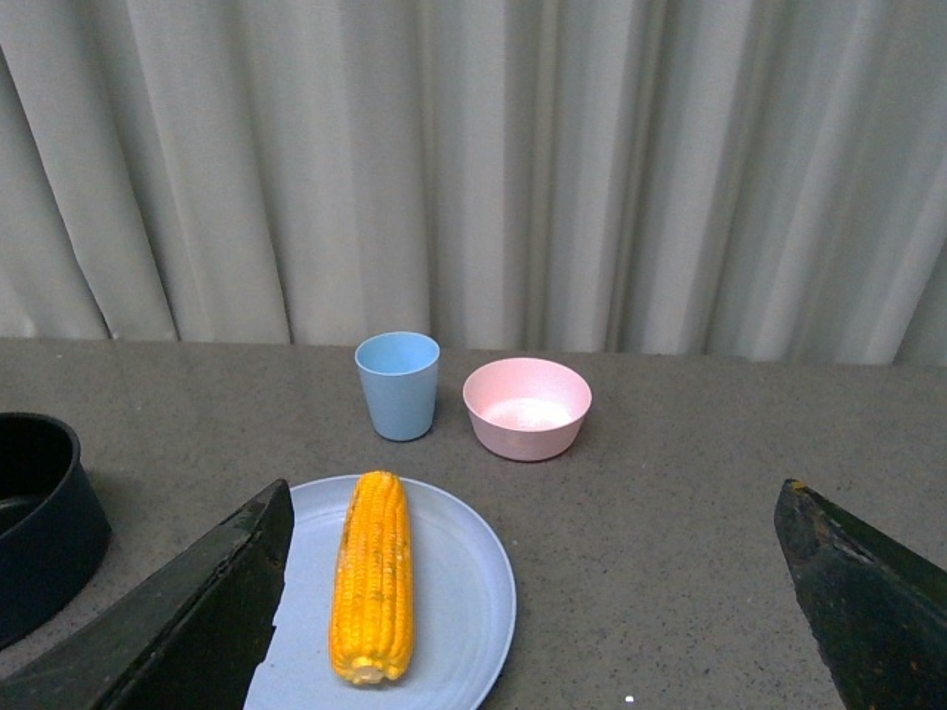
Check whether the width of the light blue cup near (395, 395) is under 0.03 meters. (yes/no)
No
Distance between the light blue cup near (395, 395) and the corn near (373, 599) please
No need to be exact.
0.21 meters
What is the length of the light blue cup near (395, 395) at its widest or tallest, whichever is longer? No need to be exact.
0.11 meters
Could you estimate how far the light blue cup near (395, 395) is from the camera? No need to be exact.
0.53 meters
